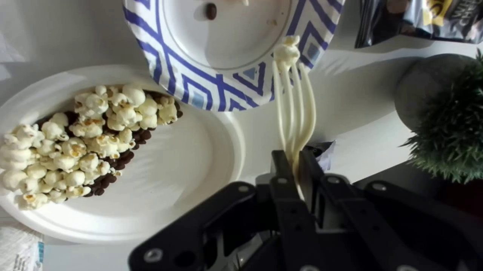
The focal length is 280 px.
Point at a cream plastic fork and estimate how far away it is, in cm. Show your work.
Position in the image: (293, 145)
Endpoints: (278, 123), (315, 119)
Size in pixels = √((315 − 278)² + (123 − 119)²) = 37 px
Actual size ≈ 2.3 cm
Depth = focal length × actual size ÷ size in pixels = 280 × 2.3 ÷ 37 = 17.4 cm
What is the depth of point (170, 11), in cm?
19.8
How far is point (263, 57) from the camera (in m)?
0.240
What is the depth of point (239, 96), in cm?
22.9
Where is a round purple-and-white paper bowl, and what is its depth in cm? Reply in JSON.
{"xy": [226, 88], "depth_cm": 22.8}
